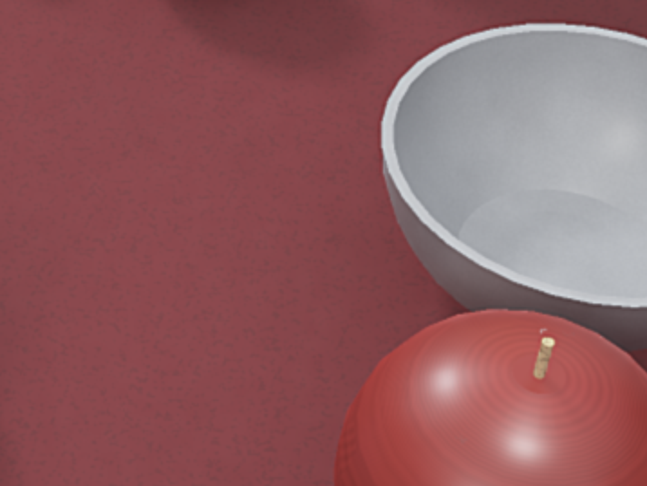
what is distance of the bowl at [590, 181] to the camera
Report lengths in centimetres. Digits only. 55.5
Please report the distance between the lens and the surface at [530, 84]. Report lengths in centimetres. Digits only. 55.1
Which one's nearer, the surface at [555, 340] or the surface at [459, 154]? surface at [555, 340]
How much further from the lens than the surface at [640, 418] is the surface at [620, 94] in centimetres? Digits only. 14.4
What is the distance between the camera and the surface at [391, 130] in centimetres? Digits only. 50.3
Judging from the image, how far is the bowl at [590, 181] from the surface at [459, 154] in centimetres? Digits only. 4.1
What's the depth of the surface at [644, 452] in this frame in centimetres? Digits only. 40.3
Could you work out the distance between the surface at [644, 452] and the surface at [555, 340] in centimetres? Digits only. 3.1
